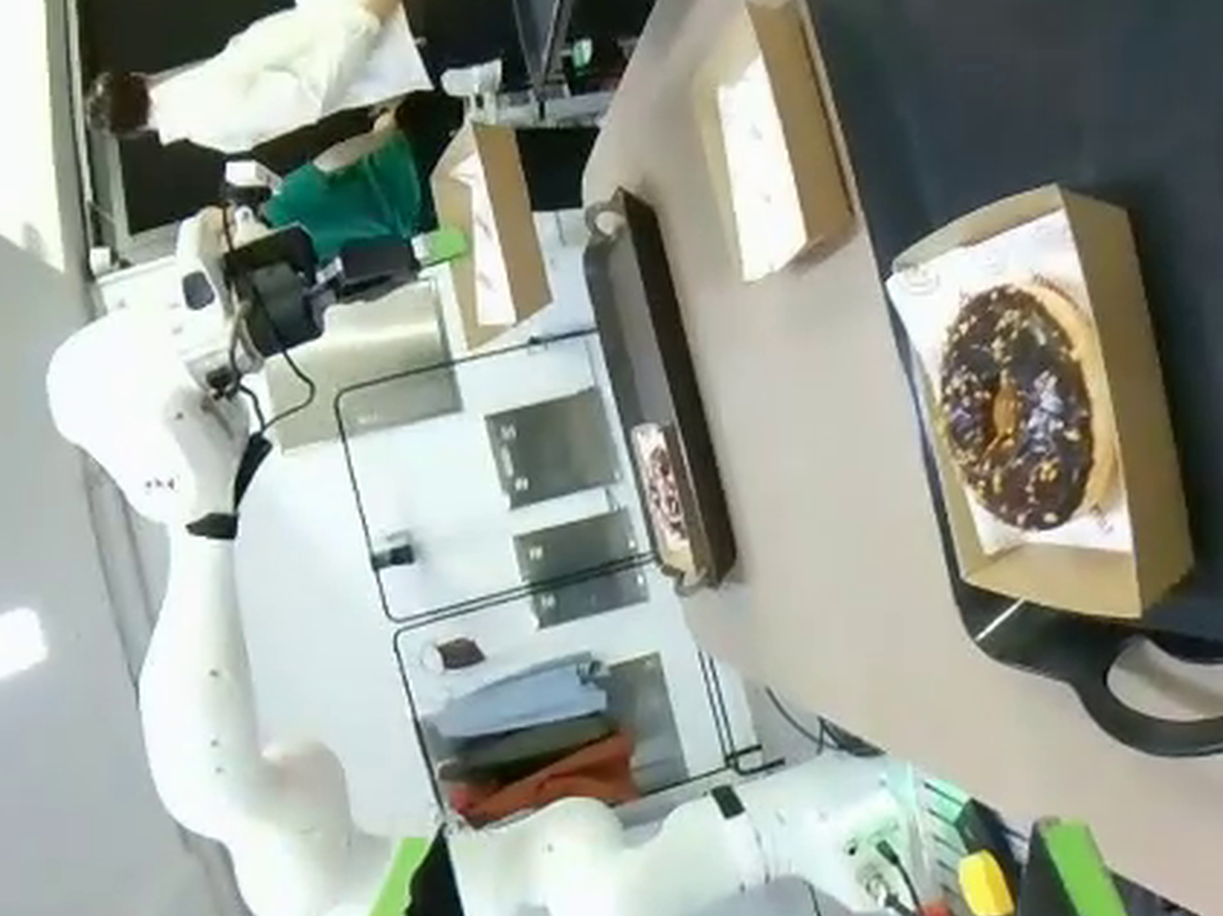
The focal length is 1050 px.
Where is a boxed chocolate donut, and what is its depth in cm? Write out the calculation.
Location: (1021, 305)
Edges: (994, 204), (1100, 614)
Apparent size = √((1100 − 994)² + (614 − 204)²) = 423 px
True size ≈ 14.7 cm
Distance = focal length × true size / apparent size = 1050 × 14.7 / 423 = 36.5 cm
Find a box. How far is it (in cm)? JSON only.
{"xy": [763, 123], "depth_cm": 57.7}
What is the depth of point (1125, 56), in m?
0.299
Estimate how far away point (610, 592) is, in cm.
457.2
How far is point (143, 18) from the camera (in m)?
3.806
